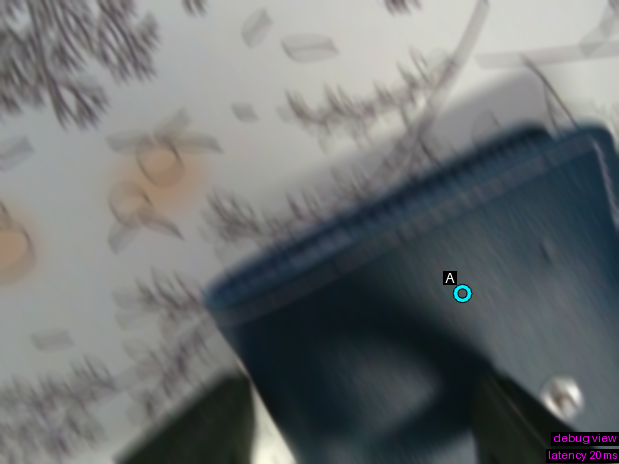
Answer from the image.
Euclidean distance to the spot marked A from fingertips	2.9 cm
